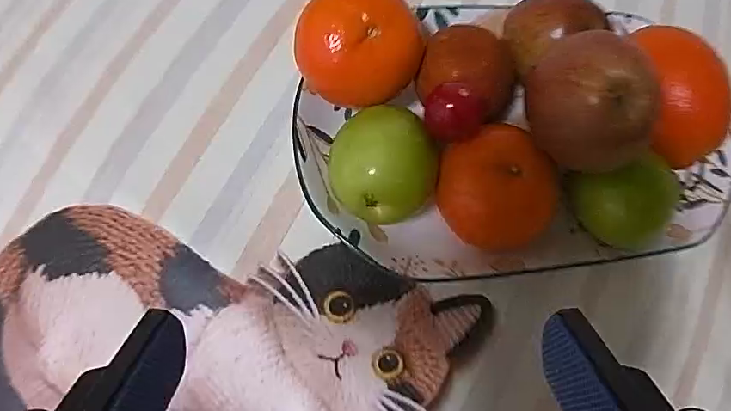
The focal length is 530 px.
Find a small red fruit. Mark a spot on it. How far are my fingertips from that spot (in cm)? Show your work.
Where the fingertips would meet: at (359, 306), depth ≈ 13.1 cm
Small red fruit: at (454, 111), depth ≈ 23.9 cm
Ahead = object depth - fingertip depth = 23.9 - 13.1 = 10.8 cm
Right of the fingertips ≈ 4.4 cm
Down from the fingertips ≈ -6.1 cm
Straight-line distance = √(ahead² + right² + down²) = √(10.8² + 4.4² + (-6.1)²) = 13.2 cm
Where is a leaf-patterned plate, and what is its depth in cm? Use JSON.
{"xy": [416, 247], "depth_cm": 26.3}
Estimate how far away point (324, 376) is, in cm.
25.4
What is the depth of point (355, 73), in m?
0.24
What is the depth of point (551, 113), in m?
0.22
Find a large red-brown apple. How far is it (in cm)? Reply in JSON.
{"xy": [593, 95], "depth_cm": 19.9}
